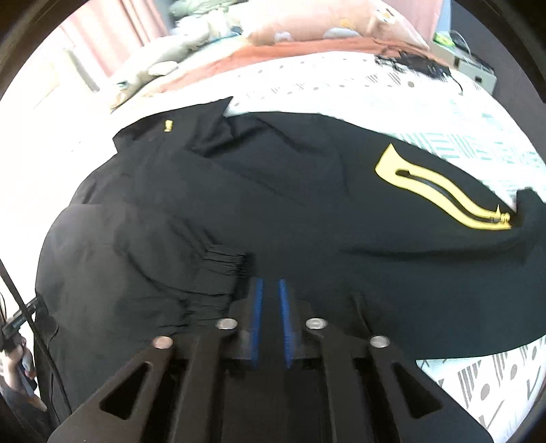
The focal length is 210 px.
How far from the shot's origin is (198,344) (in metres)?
0.066

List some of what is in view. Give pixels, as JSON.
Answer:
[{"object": "jacket", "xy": [307, 204]}, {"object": "yellow-trimmed zip pocket", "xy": [440, 190]}]

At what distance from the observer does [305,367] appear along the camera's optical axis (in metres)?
0.066

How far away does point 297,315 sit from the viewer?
0.293ft

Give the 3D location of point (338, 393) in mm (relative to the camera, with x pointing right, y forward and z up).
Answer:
(19, 44, -46)

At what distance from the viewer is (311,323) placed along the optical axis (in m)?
0.081

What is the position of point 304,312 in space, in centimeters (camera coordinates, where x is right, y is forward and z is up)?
(1.6, 9.1, -3.8)

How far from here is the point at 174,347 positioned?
66mm

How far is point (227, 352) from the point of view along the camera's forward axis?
6.8 centimetres

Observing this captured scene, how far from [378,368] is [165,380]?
0.069 m

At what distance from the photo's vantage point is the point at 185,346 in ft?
0.224

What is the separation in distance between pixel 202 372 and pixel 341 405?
0.042 metres

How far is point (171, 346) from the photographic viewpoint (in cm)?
6.5

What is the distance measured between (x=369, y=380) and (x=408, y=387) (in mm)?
15
